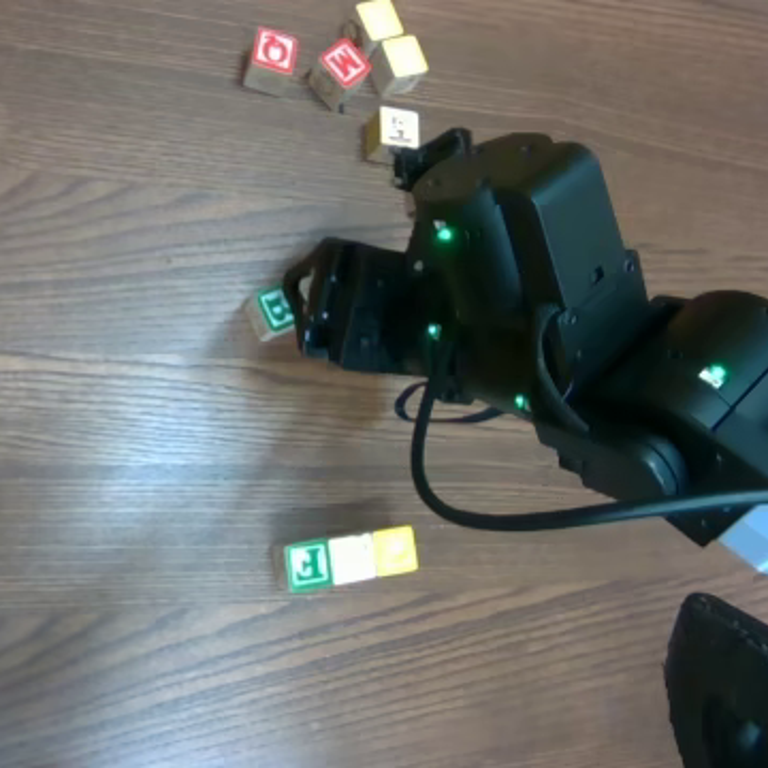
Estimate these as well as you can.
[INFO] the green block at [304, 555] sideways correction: 0.6 cm right.
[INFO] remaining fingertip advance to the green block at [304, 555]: 27.9 cm.
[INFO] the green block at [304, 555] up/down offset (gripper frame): 22.0 cm down.
